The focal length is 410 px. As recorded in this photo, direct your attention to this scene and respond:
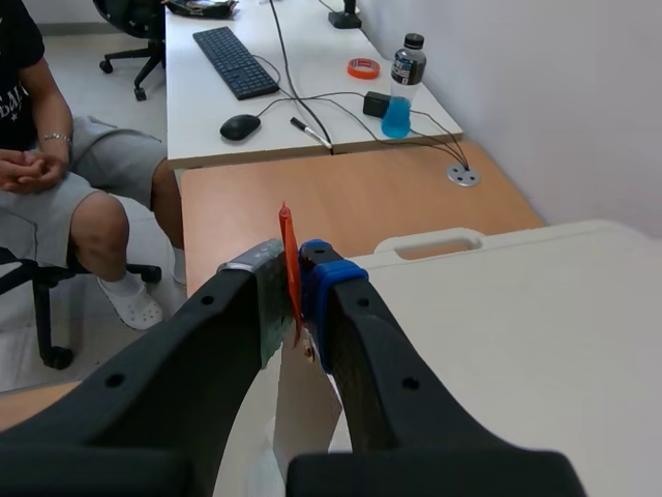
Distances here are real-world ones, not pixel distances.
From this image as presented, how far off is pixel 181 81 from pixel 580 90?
88.5 centimetres

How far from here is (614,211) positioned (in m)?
0.668

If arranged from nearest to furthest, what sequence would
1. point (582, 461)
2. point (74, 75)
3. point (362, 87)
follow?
1. point (582, 461)
2. point (362, 87)
3. point (74, 75)

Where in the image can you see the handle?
(286, 254)

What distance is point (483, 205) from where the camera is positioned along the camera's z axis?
2.701ft

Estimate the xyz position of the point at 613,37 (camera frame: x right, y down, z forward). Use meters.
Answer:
(0.427, -0.322, 0.617)

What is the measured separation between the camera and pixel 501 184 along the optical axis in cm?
87.3

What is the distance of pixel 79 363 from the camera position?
1.293 m

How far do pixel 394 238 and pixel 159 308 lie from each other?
46.54 inches

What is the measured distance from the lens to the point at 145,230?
166.2 cm

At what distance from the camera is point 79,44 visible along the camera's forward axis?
2.452m

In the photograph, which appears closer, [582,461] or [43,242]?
[582,461]

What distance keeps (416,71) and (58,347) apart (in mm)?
1331

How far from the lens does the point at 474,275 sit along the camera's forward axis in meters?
0.422

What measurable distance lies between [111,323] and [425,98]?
49.46 inches

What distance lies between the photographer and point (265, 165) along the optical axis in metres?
0.843

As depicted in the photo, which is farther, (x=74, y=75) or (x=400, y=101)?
(x=74, y=75)

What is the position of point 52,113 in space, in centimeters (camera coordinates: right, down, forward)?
(-69.4, -32.2, 97.1)
